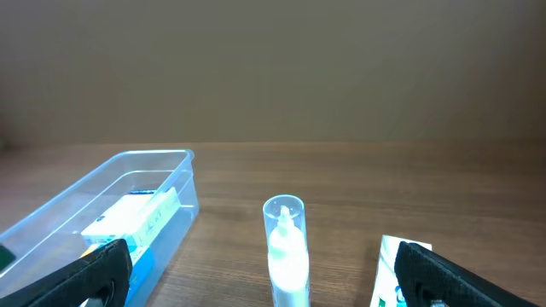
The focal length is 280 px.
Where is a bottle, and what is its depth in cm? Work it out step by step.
Pixel: (283, 207)
Opposite edges: (268, 253), (307, 249)
Span in pixels = sqrt((307 - 268)^2 + (253 - 249)^2) = 39 px
True span: about 2.9 cm
Distance = focal length * true span / span in pixels = 280 * 2.9 / 39 = 20.8 cm
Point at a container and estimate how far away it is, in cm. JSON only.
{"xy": [44, 240], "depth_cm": 30.6}
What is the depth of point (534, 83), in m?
0.473
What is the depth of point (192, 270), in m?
0.324
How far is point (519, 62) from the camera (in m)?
0.462
